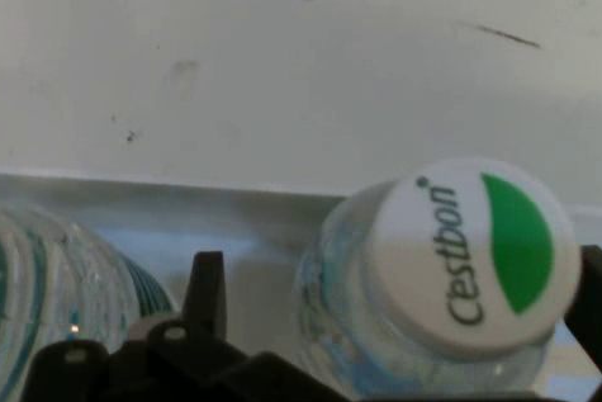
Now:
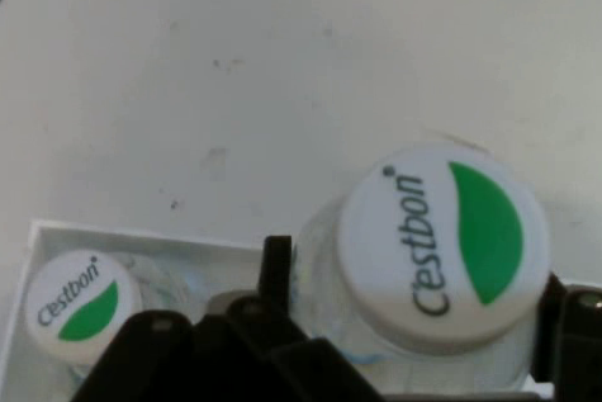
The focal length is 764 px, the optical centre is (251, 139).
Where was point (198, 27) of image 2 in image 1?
out of view
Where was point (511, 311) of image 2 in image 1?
moved
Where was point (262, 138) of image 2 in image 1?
[242, 46]
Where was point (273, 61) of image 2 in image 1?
out of view
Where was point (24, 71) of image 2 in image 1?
out of view
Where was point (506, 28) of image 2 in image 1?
out of view
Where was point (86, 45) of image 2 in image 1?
out of view
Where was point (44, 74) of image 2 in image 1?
out of view
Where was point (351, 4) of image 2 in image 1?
out of view
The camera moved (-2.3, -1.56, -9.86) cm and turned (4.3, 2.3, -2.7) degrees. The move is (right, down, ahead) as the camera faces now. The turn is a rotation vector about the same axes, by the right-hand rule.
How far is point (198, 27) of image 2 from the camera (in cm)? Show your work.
In image 1: out of view, so can't triangulate
Depth: about 47.2 cm
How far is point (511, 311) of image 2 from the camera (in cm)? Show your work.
In image 1: it moved, so can't triangulate
Depth: about 13.6 cm
